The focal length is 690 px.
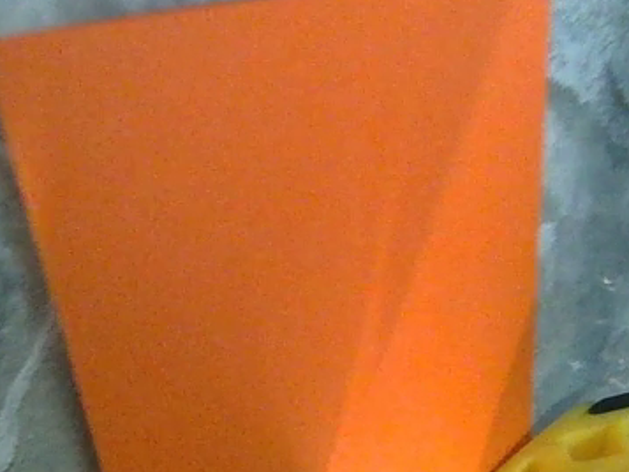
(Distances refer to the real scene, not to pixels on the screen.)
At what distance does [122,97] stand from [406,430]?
0.240ft

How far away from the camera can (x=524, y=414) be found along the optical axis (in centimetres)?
14.8

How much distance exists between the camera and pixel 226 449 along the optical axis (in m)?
0.083

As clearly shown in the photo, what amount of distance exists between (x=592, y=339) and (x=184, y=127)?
0.136m

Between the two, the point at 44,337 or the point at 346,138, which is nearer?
the point at 44,337

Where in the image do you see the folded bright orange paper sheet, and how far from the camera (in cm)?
(256, 228), 8.0 cm

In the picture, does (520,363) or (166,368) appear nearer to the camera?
(166,368)

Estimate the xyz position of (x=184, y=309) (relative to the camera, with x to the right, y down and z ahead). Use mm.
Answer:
(-14, 8, 75)

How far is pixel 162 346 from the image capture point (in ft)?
0.241

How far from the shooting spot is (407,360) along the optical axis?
0.109 meters

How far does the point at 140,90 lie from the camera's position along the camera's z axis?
0.067 metres

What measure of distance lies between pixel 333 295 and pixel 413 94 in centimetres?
3.0

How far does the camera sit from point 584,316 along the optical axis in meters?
0.165

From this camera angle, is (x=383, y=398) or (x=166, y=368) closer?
(x=166, y=368)

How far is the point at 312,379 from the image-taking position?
0.092m

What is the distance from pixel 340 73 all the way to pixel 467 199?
0.038 metres

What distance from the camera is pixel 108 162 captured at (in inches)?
2.58

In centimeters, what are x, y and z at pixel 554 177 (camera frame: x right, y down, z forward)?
(4.8, -1.1, 13.8)
